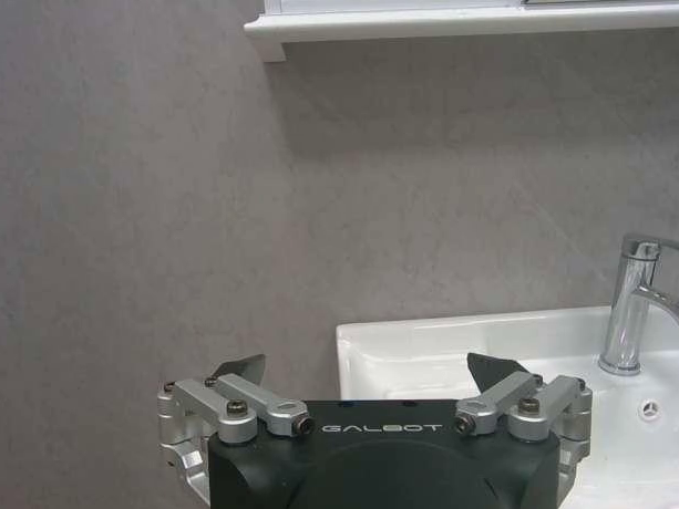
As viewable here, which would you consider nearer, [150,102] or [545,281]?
[150,102]

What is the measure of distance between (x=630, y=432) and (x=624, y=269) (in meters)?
0.210

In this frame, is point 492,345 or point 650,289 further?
point 492,345

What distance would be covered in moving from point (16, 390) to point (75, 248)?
24.8 centimetres

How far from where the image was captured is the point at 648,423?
0.547 meters

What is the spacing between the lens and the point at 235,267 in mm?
622

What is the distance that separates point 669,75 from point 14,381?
1.027 metres

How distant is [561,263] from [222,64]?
54.6 cm

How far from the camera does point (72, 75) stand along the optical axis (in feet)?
1.845

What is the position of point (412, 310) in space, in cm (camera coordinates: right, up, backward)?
(10.8, -8.3, -64.3)

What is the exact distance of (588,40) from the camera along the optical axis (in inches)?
22.31

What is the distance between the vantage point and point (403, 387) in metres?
0.578

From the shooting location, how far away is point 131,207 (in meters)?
0.600

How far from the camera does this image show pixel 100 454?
68.1 cm

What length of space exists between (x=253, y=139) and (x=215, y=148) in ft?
0.170

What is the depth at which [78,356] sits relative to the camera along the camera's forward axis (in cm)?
64.5

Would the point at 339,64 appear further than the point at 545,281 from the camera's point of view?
No

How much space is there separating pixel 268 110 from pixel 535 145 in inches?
14.35

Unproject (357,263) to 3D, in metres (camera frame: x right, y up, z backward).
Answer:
(0.025, -0.013, -0.625)

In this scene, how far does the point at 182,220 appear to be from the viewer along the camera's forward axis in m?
0.606

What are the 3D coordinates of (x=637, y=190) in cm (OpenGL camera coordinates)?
(42.5, 9.1, -61.4)
